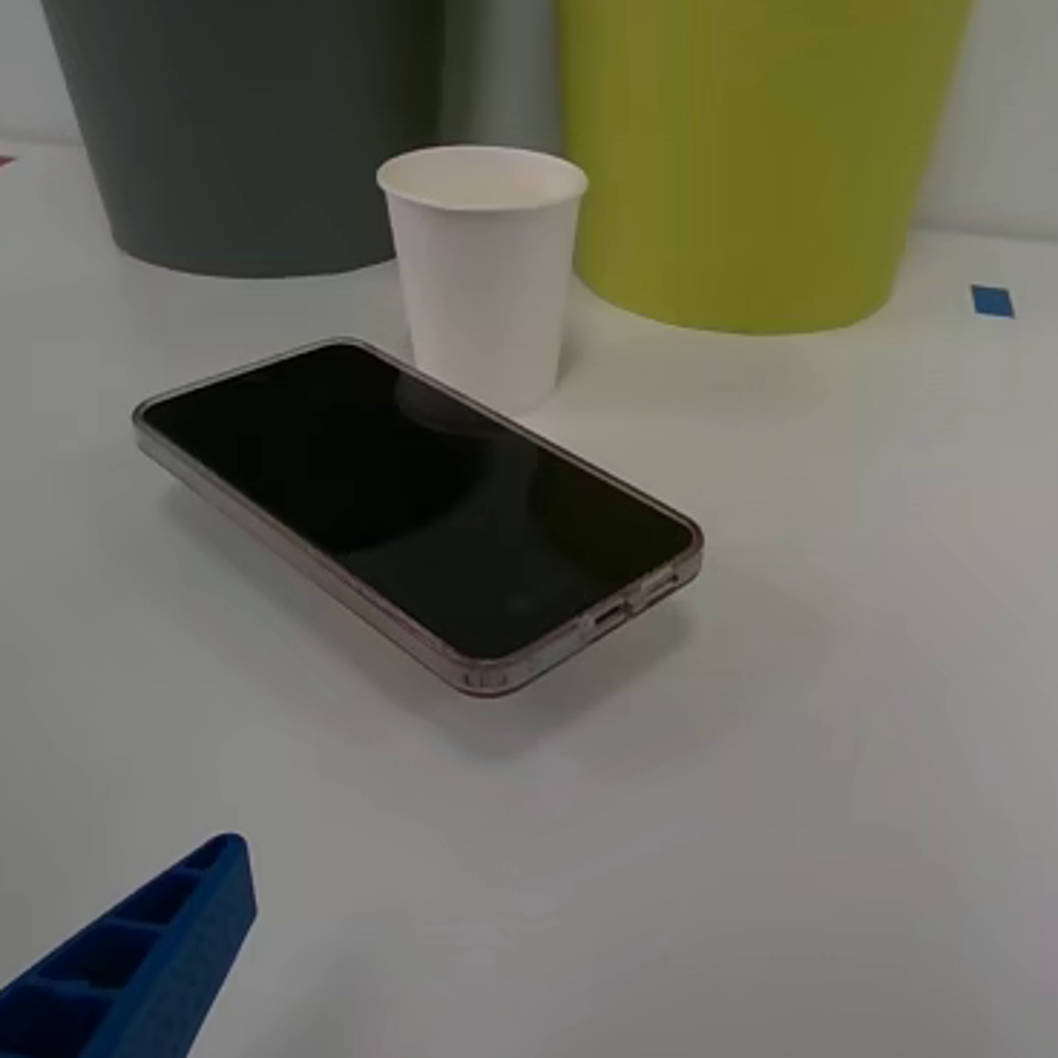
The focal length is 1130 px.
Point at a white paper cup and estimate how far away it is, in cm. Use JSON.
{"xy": [487, 260], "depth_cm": 37.4}
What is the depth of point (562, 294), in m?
0.411
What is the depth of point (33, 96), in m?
0.643
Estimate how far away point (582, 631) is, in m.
0.263
